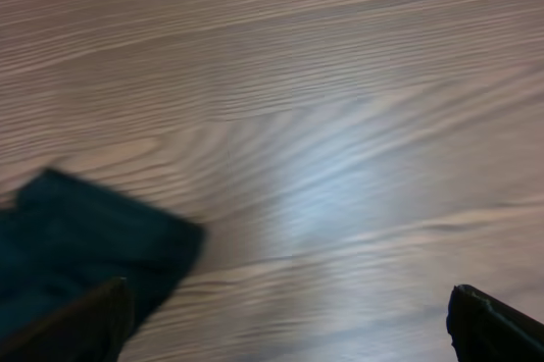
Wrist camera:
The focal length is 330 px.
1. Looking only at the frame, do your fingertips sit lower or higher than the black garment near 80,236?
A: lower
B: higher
A
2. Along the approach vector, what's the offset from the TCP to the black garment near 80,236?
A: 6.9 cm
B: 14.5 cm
B
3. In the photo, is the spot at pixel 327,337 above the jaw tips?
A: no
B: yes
A
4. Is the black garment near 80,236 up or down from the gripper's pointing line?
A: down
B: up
A
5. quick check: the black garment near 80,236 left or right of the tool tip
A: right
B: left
B
